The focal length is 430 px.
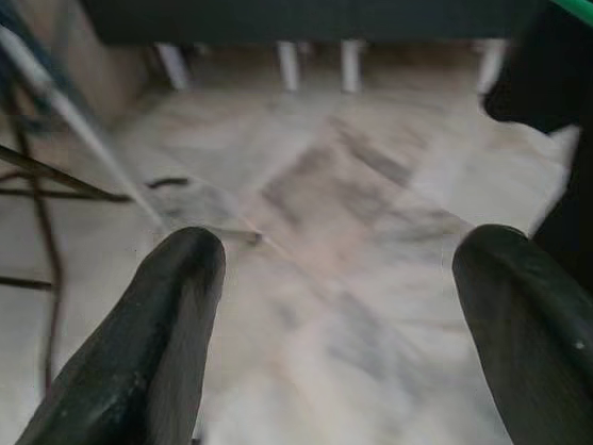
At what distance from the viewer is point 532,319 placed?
2.72 inches

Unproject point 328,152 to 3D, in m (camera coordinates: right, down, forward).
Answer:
(0.083, -0.180, 1.113)

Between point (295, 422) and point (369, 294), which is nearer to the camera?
point (295, 422)

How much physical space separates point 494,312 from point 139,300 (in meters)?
0.065

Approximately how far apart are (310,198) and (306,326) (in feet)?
1.080

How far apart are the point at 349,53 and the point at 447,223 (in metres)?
0.555

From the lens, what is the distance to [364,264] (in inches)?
34.31

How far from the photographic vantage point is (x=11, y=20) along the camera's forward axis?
36.6 centimetres

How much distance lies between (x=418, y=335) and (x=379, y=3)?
0.730 meters

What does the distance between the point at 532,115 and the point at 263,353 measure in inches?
22.41

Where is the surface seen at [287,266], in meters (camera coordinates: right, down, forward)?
(-0.018, 0.092, 0.887)

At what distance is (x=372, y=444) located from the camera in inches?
25.66

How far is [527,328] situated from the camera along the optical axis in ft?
0.231

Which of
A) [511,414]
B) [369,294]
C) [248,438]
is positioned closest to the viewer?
[511,414]

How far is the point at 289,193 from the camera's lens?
1.032 metres

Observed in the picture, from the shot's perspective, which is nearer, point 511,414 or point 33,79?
point 511,414

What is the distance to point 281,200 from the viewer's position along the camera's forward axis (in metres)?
1.018

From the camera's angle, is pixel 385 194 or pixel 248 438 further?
pixel 385 194

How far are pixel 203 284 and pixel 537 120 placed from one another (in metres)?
0.508

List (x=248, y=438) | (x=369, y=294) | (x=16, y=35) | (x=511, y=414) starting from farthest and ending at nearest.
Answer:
1. (x=369, y=294)
2. (x=248, y=438)
3. (x=16, y=35)
4. (x=511, y=414)

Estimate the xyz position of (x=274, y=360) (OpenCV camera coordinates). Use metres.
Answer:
(-0.040, 0.248, 0.761)

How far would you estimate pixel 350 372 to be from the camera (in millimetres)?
734

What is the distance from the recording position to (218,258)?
0.329 feet
